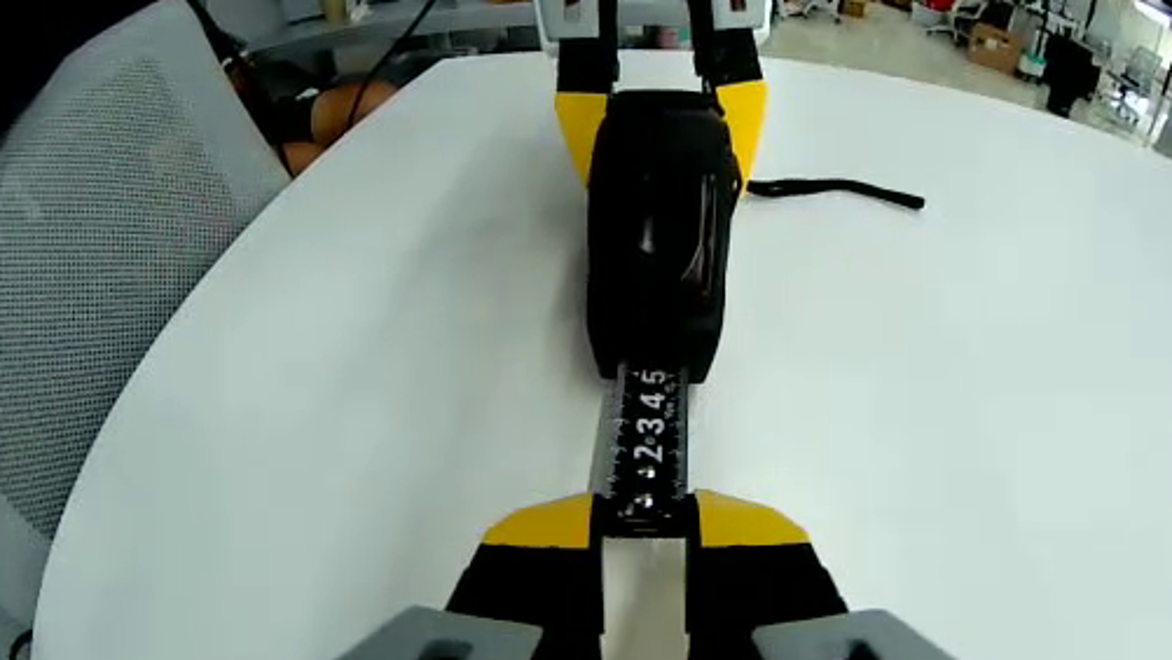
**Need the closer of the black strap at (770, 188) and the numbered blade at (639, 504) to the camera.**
The numbered blade.

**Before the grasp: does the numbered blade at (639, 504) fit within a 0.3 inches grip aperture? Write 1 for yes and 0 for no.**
0

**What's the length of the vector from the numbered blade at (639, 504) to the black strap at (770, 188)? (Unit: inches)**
Approximately 7.6 inches.

